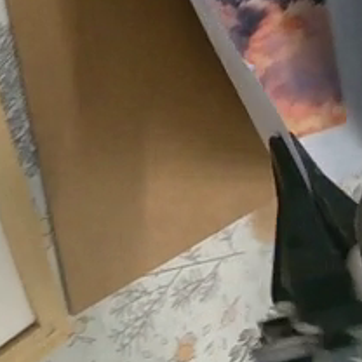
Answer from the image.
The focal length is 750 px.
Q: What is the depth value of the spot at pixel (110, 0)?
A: 40.3 centimeters
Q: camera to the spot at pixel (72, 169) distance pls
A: 38.8 centimeters
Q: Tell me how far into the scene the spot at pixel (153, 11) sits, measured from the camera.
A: 42.9 centimeters
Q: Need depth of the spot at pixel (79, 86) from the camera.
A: 38.8 centimeters
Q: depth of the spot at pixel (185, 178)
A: 45.7 centimeters
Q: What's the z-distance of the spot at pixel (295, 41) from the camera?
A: 54.2 centimeters
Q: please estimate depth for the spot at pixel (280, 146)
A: 34.2 centimeters
